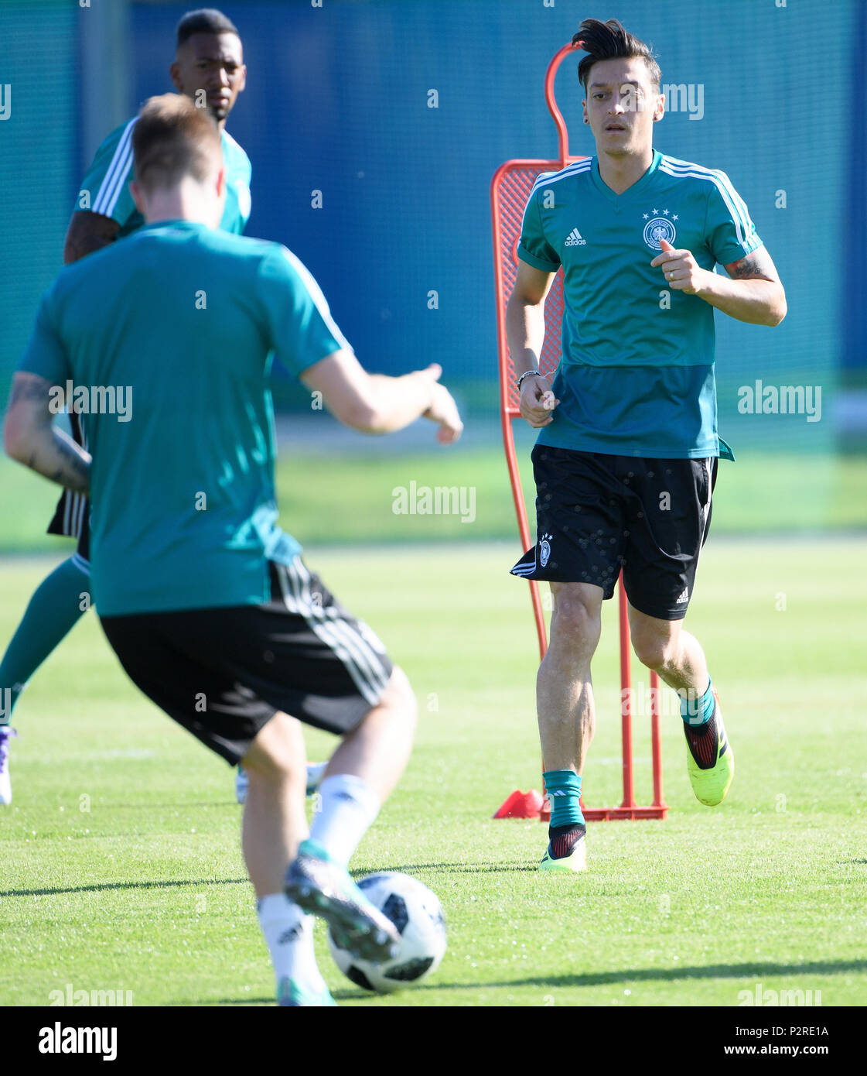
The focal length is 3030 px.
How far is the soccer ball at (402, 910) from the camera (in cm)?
689.5
